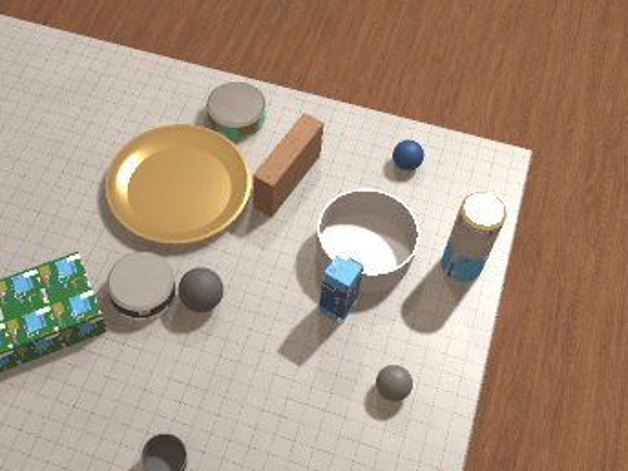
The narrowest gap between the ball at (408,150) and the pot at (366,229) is 7 cm.
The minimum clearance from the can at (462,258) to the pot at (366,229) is 4 cm.
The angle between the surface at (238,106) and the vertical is 90 deg.
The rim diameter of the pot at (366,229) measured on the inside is 12 cm.
